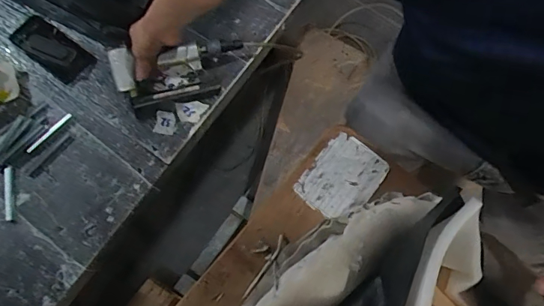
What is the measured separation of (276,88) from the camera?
162.0cm

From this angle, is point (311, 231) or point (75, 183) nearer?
point (311, 231)

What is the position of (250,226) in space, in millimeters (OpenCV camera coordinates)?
(-24, 82, 464)

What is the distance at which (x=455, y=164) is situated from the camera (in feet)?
1.848

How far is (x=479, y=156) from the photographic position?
0.536m

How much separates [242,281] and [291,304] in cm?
8.2

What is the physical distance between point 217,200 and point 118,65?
2.701 feet

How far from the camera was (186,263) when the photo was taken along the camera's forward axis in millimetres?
1428

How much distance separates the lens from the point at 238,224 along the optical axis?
1.405m

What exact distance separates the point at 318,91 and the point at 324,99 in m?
0.034

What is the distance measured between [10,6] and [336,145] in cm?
76.0

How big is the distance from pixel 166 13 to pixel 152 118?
215 millimetres

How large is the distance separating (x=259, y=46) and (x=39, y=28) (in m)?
0.437

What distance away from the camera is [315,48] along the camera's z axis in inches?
55.61

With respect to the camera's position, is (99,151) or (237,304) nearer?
(237,304)

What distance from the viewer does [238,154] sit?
1.563 metres

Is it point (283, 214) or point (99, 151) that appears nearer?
point (283, 214)

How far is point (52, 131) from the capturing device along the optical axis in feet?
2.562

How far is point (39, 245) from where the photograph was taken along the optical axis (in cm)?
73.2

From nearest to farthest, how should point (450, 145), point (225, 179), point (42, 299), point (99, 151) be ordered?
point (450, 145) → point (42, 299) → point (99, 151) → point (225, 179)

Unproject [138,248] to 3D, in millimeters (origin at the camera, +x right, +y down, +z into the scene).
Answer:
(-470, 338, 1478)

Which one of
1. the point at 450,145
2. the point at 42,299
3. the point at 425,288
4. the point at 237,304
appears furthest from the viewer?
the point at 42,299

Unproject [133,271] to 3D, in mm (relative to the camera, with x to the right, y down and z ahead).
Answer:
(-490, 416, 1472)
